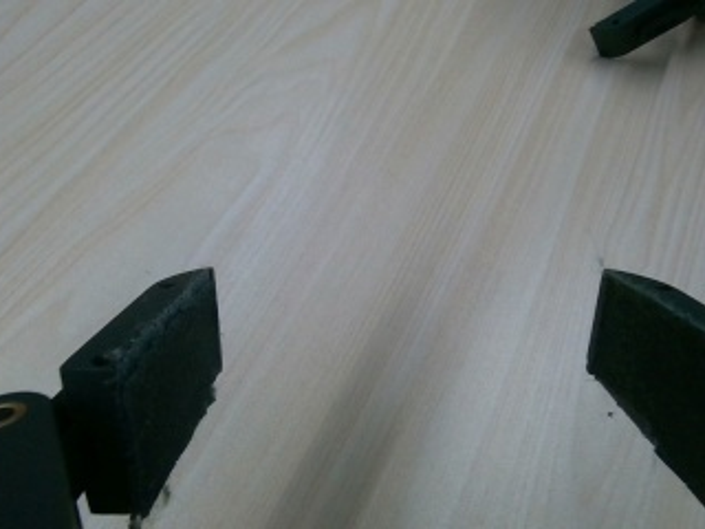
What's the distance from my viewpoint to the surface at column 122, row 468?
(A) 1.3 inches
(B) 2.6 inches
(B) 2.6 inches
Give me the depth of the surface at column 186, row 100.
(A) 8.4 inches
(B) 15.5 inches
(A) 8.4 inches
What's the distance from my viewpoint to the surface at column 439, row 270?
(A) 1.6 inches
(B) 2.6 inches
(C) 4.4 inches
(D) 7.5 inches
(D) 7.5 inches
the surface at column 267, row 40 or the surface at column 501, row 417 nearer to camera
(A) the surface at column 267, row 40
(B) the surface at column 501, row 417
(B) the surface at column 501, row 417
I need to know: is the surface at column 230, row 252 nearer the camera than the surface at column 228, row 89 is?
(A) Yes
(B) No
(A) Yes
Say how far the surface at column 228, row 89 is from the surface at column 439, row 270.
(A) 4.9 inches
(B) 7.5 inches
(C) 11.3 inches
(A) 4.9 inches
